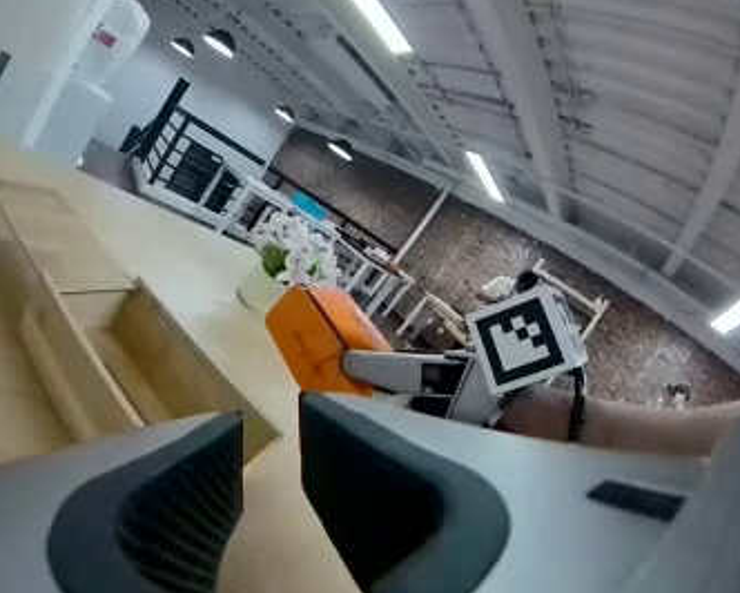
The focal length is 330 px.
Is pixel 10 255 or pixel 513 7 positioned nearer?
pixel 10 255

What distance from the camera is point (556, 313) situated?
257mm

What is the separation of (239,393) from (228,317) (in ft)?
0.985

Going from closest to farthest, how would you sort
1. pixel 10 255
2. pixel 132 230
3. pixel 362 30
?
pixel 10 255 < pixel 132 230 < pixel 362 30

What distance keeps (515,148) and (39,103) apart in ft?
14.332

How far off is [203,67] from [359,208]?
10.457ft

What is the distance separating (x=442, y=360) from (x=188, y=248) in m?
0.597

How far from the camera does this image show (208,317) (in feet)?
1.647

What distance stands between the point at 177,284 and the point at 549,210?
4.841 m

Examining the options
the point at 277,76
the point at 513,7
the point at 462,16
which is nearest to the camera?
the point at 513,7

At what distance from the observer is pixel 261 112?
461.9cm

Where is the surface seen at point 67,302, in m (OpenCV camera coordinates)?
(-0.261, 0.016, 0.221)

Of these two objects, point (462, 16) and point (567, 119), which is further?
point (567, 119)

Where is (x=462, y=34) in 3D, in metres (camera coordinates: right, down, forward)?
(0.922, -2.140, 2.410)

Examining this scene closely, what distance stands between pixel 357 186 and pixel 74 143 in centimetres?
397.8

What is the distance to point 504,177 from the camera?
452.1cm

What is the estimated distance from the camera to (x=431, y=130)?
4187mm

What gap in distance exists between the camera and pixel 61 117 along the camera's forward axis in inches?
36.39

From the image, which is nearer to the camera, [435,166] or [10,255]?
[10,255]

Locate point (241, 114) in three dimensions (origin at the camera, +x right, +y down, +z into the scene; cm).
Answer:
(-186.8, -280.4, 441.1)

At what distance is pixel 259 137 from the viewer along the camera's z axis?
468.3 cm

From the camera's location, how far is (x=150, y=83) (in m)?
3.485

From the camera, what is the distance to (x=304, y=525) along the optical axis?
0.320 m
